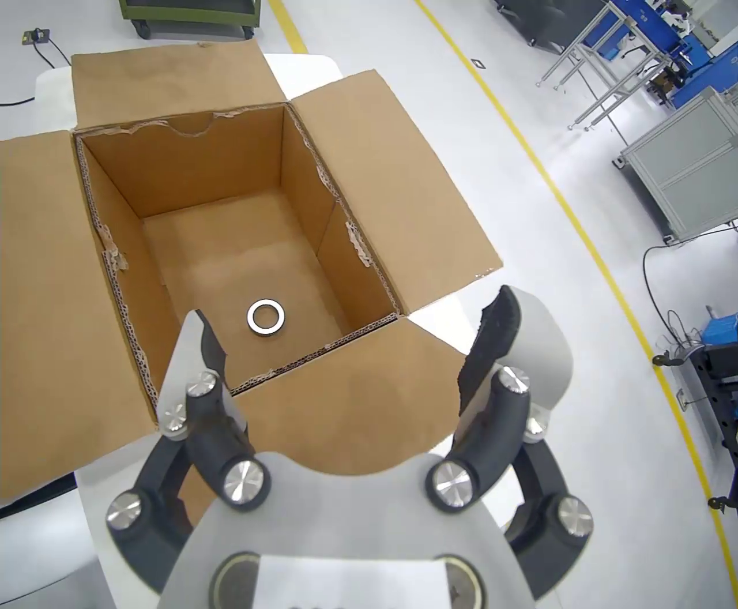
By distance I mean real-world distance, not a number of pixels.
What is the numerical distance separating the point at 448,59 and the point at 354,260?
2604 millimetres

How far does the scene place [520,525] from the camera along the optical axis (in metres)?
0.065

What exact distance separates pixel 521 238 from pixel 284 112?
5.285ft

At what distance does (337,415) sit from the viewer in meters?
0.193

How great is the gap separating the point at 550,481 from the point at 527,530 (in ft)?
0.045

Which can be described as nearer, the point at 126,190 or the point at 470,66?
the point at 126,190

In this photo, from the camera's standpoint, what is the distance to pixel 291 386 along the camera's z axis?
0.223 metres

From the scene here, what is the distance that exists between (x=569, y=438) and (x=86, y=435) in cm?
165.2

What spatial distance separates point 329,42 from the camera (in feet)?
5.492

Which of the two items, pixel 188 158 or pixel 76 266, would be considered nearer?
pixel 76 266

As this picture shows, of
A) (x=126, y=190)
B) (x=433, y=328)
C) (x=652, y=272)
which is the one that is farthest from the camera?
(x=652, y=272)

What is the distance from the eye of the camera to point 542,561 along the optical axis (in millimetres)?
53

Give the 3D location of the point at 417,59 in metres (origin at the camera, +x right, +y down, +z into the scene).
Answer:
(0.429, -1.706, 1.931)

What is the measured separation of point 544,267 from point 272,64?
1.629 meters

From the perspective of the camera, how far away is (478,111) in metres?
1.919

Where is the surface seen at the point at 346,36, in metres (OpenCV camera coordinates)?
(-0.087, -1.717, 1.758)

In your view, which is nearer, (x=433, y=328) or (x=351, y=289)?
(x=351, y=289)

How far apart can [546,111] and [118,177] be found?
310.3cm

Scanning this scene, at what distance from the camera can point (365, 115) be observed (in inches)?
13.06

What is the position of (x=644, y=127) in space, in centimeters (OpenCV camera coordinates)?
(349.5, -201.1, 296.9)

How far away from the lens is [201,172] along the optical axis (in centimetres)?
36.9

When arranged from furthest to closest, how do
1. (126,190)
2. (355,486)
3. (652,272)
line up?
(652,272)
(126,190)
(355,486)

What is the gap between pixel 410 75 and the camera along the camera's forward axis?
1.821 meters
